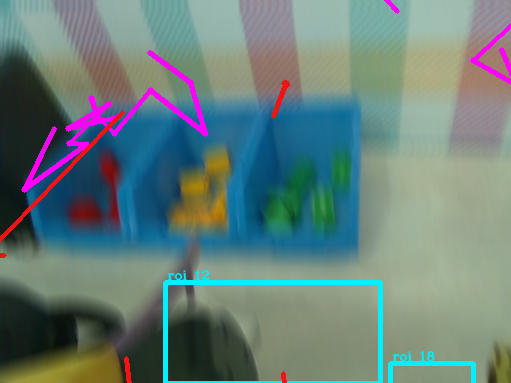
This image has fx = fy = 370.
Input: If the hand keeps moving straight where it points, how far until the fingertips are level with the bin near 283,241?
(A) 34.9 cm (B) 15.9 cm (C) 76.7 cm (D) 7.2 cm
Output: A
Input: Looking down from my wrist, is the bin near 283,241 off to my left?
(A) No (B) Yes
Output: B
